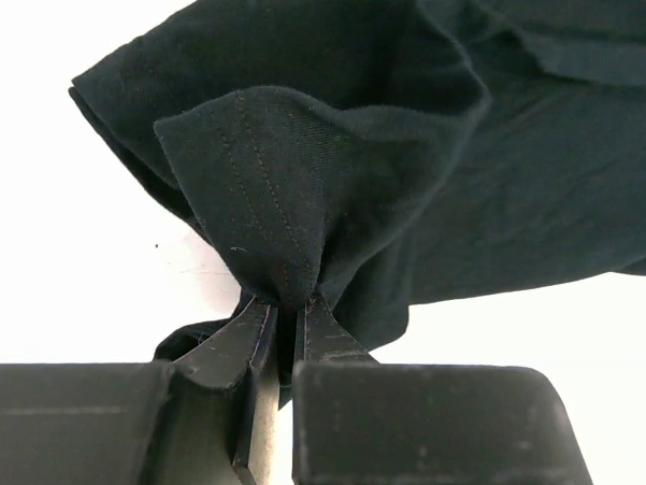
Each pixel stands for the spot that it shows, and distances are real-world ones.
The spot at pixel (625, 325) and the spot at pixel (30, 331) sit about 395 mm from each other.
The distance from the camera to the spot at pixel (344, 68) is 182 mm.
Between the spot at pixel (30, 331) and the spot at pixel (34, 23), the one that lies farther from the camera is the spot at pixel (30, 331).
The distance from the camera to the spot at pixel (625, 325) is 331 mm.
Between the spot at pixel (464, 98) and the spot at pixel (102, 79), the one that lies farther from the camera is the spot at pixel (464, 98).
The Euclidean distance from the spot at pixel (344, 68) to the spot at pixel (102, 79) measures 96 mm.
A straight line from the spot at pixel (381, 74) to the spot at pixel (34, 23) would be 133 mm long.
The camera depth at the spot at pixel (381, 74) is 187 mm.
